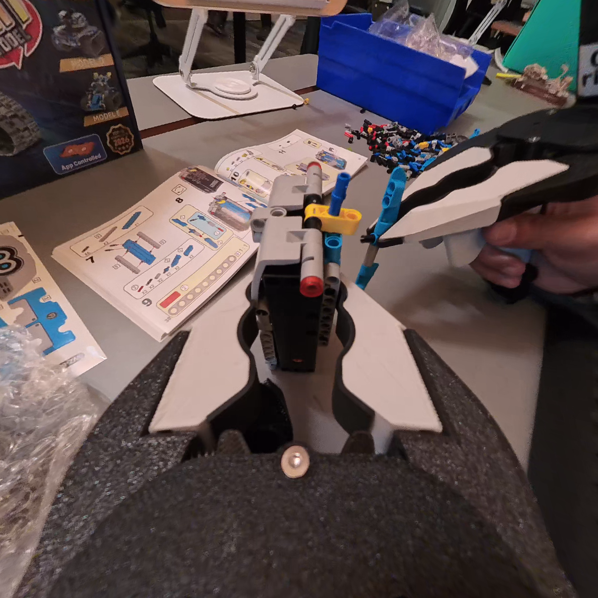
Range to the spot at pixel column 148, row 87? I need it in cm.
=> Approx. 40.7cm.
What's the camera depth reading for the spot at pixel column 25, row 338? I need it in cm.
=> Approx. 14.6cm.
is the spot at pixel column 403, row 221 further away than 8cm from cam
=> Yes.
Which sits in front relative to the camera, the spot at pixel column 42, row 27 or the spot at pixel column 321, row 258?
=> The spot at pixel column 321, row 258.
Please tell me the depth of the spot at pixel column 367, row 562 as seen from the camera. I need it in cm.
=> Approx. 3.9cm.
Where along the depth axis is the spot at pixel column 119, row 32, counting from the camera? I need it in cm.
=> Approx. 227.5cm.
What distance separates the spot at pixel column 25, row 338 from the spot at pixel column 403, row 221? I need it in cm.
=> Approx. 23.4cm.
